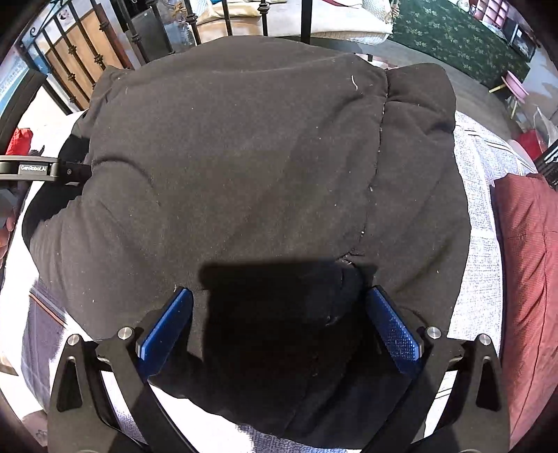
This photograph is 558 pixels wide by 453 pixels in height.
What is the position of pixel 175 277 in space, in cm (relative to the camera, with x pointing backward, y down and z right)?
(-11.6, 3.0, -6.1)

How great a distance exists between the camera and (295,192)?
0.125 m

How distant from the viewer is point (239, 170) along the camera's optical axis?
0.415 ft

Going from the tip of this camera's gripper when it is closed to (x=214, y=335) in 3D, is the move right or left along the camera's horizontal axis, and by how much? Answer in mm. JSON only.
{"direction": "left", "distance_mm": 38}

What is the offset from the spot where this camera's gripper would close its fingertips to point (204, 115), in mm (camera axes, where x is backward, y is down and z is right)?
(0, -116, -53)

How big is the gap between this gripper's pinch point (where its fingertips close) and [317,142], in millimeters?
95

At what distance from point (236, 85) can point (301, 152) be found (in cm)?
7.5

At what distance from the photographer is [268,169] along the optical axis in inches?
5.00

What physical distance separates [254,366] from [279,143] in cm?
13.9

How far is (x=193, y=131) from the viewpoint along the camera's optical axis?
12.8cm

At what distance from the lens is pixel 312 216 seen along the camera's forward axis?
4.77 inches

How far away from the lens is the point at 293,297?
0.115m

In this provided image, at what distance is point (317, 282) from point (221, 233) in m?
0.061

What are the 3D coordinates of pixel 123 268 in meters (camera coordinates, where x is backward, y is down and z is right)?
(-0.115, 0.027, -0.103)

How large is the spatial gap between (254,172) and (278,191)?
0.063 ft

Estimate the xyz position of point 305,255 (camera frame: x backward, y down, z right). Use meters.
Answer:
(-0.118, 0.015, 0.016)

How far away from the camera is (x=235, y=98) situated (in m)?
0.131

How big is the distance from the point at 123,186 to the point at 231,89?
0.107 m

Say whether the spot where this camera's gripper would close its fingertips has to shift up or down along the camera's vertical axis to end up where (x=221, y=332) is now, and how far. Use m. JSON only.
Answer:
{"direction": "down", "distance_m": 0.025}

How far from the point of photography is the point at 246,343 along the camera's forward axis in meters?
0.110

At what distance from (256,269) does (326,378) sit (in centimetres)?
8.1

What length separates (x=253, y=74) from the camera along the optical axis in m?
0.134
